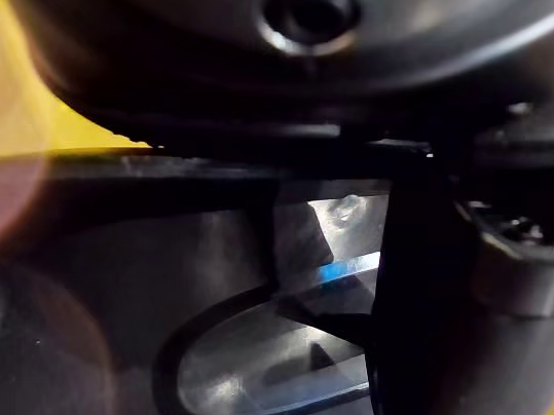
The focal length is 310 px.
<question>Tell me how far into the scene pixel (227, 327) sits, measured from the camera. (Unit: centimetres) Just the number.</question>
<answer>12.7</answer>
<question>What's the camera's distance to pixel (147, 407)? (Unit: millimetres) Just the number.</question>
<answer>125</answer>
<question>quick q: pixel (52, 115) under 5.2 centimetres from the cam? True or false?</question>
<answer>False.</answer>
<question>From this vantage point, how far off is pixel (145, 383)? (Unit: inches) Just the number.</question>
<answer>4.9</answer>
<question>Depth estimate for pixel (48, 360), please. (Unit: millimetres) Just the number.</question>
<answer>118</answer>
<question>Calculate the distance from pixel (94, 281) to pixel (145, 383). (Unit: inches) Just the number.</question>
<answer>1.8</answer>
